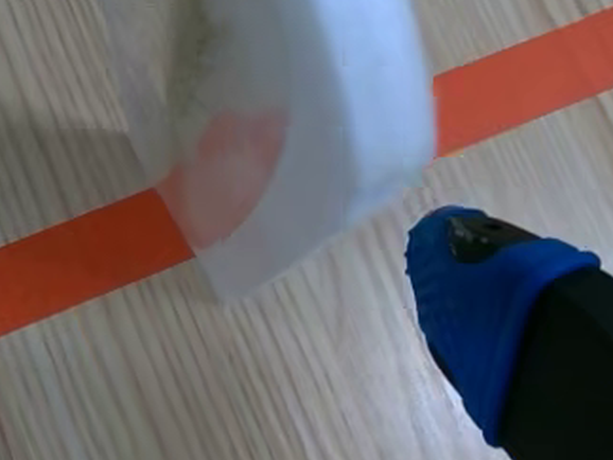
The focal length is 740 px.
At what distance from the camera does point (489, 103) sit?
199 millimetres

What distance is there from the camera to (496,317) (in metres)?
0.102

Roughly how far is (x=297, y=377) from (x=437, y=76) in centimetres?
8.6

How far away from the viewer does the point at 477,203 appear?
195mm

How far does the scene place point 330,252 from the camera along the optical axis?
187 millimetres

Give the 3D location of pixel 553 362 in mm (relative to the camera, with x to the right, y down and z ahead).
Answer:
(30, 16, 95)

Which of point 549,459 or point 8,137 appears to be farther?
point 8,137

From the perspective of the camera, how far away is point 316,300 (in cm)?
18.6

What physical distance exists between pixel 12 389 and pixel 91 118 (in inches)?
2.74

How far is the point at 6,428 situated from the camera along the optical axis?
0.172 m

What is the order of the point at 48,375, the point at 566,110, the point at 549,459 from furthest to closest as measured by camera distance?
1. the point at 566,110
2. the point at 48,375
3. the point at 549,459

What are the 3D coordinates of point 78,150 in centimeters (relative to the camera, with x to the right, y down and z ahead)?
(-5.8, -2.0, 18.2)

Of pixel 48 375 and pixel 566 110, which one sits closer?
pixel 48 375

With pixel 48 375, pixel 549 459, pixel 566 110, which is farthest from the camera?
pixel 566 110

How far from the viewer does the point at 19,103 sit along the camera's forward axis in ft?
0.596

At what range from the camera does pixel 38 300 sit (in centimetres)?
17.6

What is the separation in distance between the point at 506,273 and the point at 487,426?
0.025 m

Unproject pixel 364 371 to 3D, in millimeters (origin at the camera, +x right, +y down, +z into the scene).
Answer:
(14, 35, 186)

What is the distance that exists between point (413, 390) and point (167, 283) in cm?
6.6

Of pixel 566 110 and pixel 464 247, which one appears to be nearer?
pixel 464 247

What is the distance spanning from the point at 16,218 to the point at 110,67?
45 millimetres

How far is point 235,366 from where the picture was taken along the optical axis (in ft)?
0.595

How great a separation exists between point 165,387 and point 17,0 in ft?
0.348
